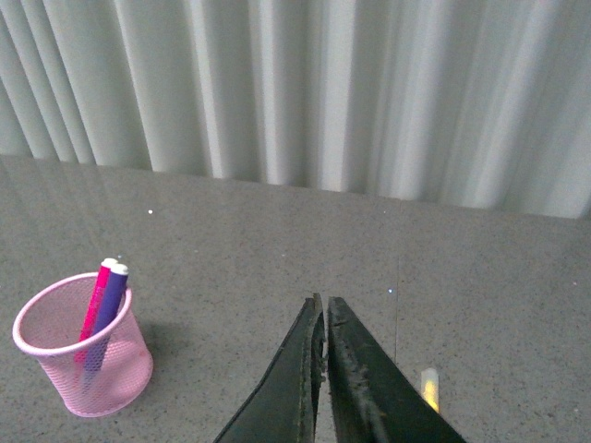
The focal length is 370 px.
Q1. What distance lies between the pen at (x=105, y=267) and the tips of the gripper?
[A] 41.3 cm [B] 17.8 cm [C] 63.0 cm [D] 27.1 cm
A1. D

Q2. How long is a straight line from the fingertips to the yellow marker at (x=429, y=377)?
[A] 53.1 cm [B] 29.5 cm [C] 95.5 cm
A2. B

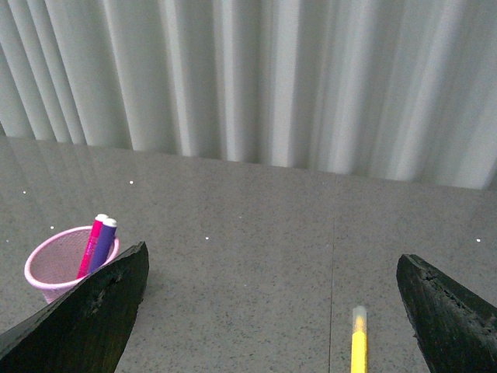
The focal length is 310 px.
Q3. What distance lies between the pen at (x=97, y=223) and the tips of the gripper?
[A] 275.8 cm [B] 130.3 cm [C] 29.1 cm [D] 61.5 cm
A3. C

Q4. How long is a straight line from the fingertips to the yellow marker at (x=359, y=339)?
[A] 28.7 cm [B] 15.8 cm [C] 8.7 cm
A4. A

